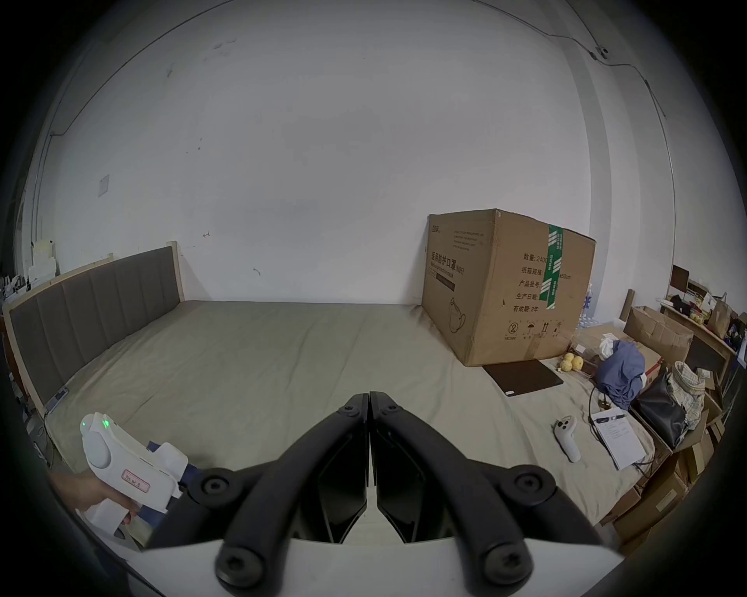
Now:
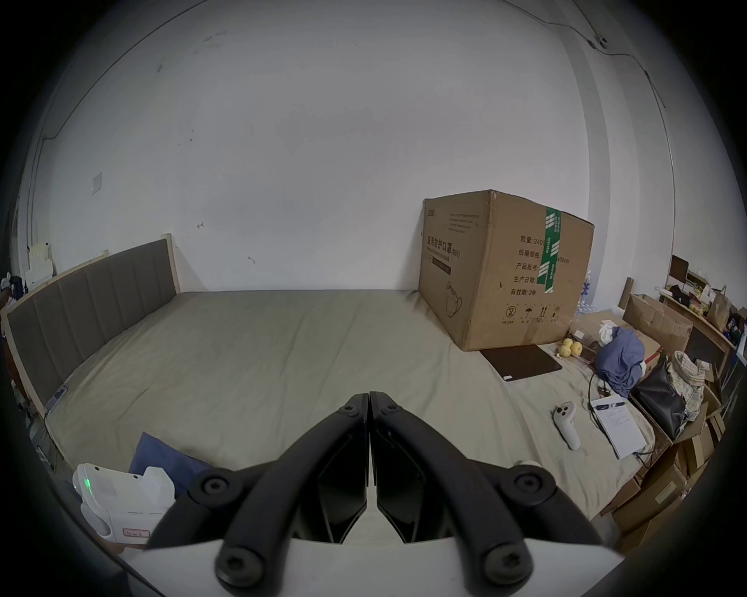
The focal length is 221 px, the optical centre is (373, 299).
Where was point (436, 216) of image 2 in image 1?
[441, 232]
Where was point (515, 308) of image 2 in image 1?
[517, 324]
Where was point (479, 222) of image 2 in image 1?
[483, 240]
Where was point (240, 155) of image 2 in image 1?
[249, 166]
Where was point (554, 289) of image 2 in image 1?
[556, 305]
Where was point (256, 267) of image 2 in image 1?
[262, 279]
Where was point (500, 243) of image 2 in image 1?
[504, 261]
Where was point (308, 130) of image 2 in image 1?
[316, 144]
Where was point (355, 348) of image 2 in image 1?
[360, 362]
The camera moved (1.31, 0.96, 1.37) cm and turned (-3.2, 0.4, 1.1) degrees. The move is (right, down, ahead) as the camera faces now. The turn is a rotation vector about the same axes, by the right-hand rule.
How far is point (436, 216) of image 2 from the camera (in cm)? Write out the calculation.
Match in image 1: (441, 232)
Lens distortion: small
With the camera's turn undone = (441, 232) rotated by (3.2, -0.4, -1.1) degrees = (439, 217)
Shift in x = 439 - 436 = 3 px, too small to triangulate
Estimated depth ~ 91.2 cm
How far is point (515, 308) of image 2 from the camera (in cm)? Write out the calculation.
Match in image 1: (517, 324)
Lens distortion: too large to triangulate
Estimated depth ~ 62.0 cm
